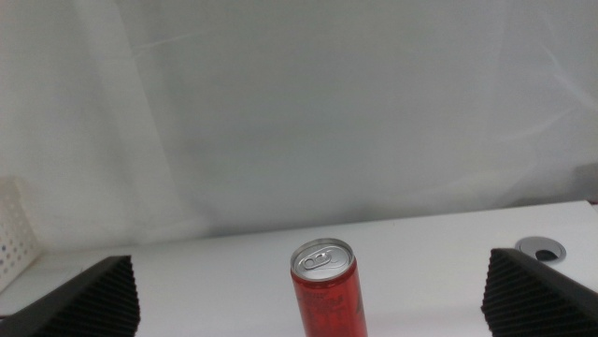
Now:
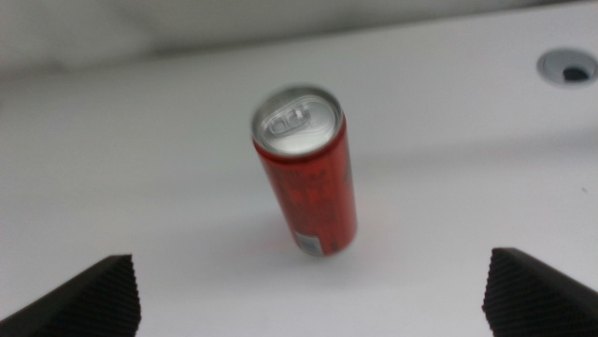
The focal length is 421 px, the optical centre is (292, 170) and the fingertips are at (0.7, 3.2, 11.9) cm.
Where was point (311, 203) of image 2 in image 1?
[332, 328]
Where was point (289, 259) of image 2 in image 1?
out of view
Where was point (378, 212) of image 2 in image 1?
out of view
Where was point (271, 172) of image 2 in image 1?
[302, 297]
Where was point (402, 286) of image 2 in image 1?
out of view
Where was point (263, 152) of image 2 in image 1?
[297, 278]
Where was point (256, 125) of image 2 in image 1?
[294, 261]
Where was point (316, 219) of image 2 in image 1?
out of view
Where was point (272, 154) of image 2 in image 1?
[303, 279]
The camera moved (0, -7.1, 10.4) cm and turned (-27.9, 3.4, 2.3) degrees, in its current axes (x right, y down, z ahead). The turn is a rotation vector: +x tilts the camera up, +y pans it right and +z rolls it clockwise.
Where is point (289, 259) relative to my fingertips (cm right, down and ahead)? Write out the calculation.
In image 1: out of view, so can't triangulate
Estimated depth ≈ 36.2 cm
Right of the camera = (x - centre x) · depth / focal length = (289 - 292) · 36.2 / 421 = -0.3 cm
Down from the camera = (y - centre y) · depth / focal length = (259 - 170) · 36.2 / 421 = 7.7 cm
From the fingertips = (right, down, depth) - fingertips = (-0.3, 7.7, 36.2) - (0.7, 3.2, 11.9) = (-1.0, 4.5, 24.3) cm
Between the fingers? no
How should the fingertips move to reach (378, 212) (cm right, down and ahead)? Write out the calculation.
In image 1: out of view, so can't triangulate
Estimated depth ≈ 35.9 cm
Right of the camera = (x - centre x) · depth / focal length = (378 - 292) · 35.9 / 421 = 7.3 cm
Down from the camera = (y - centre y) · depth / focal length = (212 - 170) · 35.9 / 421 = 3.6 cm
From the fingertips = (right, down, depth) - fingertips = (7.3, 3.6, 35.9) - (0.7, 3.2, 11.9) = (6.6, 0.4, 24.0) cm
Between the fingers? no
